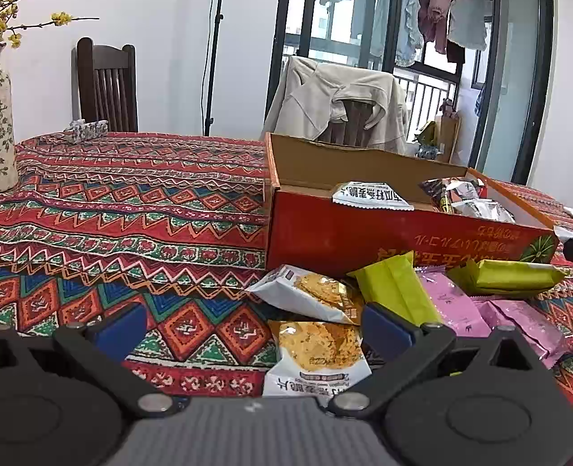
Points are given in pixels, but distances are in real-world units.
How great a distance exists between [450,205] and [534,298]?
0.150m

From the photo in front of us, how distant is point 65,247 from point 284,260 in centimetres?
18.8

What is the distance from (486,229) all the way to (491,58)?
8.405 feet

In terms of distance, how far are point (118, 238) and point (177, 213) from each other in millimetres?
75

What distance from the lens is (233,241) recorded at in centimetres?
30.4

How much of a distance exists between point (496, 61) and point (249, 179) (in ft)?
8.342

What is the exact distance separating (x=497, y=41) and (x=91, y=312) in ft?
9.352

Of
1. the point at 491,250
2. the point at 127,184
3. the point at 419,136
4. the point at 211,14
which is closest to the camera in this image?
the point at 491,250

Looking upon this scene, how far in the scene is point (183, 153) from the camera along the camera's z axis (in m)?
0.550

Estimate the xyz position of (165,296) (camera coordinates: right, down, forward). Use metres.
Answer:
(-0.083, 0.045, 0.219)

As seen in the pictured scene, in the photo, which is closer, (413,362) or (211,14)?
(413,362)

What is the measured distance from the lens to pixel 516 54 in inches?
80.73

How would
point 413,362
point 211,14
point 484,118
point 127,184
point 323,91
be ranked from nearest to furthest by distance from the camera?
point 413,362 → point 127,184 → point 323,91 → point 211,14 → point 484,118

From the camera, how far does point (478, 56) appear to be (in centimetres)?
308.1

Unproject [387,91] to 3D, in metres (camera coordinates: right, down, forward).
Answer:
(0.396, -0.535, 1.171)

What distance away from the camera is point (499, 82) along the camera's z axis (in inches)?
80.32

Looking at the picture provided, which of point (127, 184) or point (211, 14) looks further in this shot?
point (211, 14)

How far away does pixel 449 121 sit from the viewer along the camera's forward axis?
365.9cm

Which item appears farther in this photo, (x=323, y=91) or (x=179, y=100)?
(x=179, y=100)

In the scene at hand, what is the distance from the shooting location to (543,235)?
0.274 m

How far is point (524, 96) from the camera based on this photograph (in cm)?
217.9

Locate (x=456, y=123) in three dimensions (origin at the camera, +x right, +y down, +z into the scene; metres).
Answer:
(2.135, -1.318, 3.624)

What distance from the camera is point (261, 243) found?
0.309 m
